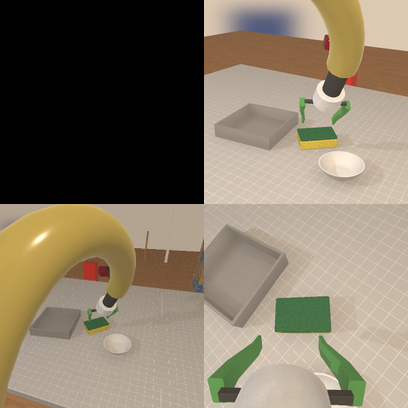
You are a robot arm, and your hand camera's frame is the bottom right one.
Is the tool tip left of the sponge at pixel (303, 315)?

yes

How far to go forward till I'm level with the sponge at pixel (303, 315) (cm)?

7.0 cm

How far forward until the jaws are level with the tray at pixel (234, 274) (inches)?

6.5 in

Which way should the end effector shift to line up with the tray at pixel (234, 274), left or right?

left

